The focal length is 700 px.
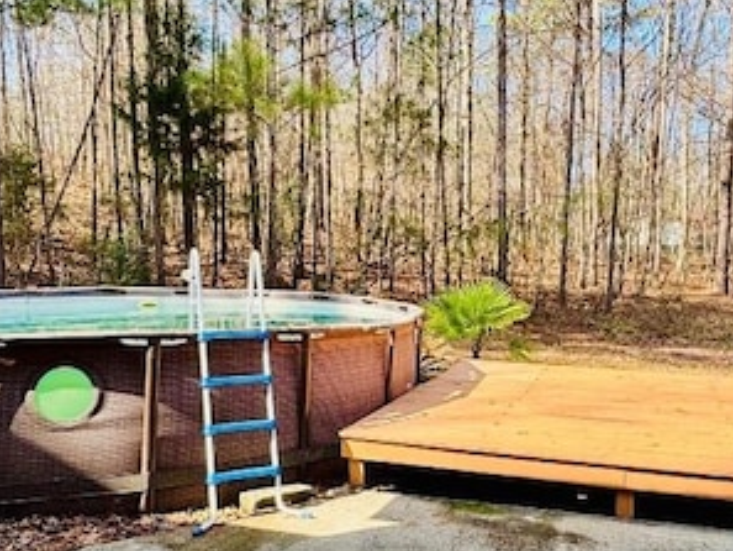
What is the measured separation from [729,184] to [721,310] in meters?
2.68

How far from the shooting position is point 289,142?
1713cm

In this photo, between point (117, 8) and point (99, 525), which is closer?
point (99, 525)

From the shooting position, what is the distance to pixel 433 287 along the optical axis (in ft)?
54.8

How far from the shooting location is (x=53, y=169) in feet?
76.9

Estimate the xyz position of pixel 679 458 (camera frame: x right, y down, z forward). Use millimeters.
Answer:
(2079, 1213, 4353)

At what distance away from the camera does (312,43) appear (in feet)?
54.6

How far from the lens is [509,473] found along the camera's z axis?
4557 millimetres

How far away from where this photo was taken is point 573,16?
50.0 feet

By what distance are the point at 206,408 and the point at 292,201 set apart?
12513mm

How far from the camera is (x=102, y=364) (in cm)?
444

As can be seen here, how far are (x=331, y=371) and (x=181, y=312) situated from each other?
4.64 m

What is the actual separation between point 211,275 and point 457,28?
799cm

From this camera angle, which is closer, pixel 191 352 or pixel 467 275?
pixel 191 352

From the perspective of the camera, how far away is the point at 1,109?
1659 cm

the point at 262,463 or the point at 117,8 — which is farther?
the point at 117,8

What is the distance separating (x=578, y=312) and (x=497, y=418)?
32.7ft

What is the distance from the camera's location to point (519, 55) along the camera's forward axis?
18682 mm

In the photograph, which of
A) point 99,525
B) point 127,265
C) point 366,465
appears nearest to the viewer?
point 99,525

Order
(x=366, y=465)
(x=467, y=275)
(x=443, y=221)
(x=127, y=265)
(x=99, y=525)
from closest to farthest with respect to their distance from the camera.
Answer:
(x=99, y=525) < (x=366, y=465) < (x=127, y=265) < (x=443, y=221) < (x=467, y=275)

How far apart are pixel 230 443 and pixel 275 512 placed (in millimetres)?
577

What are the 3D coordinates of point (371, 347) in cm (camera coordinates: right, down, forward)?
(6, 63, 595)

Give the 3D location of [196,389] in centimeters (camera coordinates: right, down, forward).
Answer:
(-109, 76, 463)
